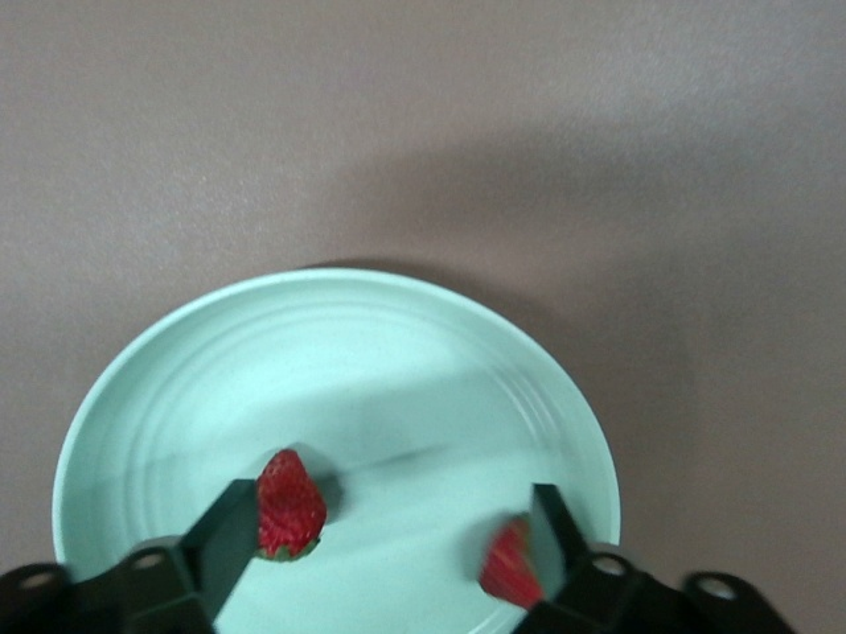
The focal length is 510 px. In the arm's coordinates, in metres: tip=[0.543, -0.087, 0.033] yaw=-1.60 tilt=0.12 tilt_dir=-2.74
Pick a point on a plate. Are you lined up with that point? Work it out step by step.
Plate: at (331, 358)
Going straight down, the gripper lands at: (396, 465)
Gap right in the picture ≈ -0.022 m
Gap up in the picture ≈ 0.044 m
Picture right, in the arm's axes = (cos(yaw), sin(yaw)) = (cos(-1.60), sin(-1.60)) = (-0.029, -1.000)
Picture up, in the arm's axes = (-sin(yaw), cos(yaw)) = (1.000, -0.029)
Move = gap right × picture right + gap up × picture up = -0.022 × (-0.029, -1.000) + 0.044 × (1.000, -0.029) = (0.045, 0.021) m
Target = tip + move = (0.543, -0.087) + (0.045, 0.021) = (0.588, -0.066) m
Length of the move = √(0.045² + 0.021²) = 0.050 m
Lined up (within 0.02 m)? 0.050 ≥ 0.02, so no
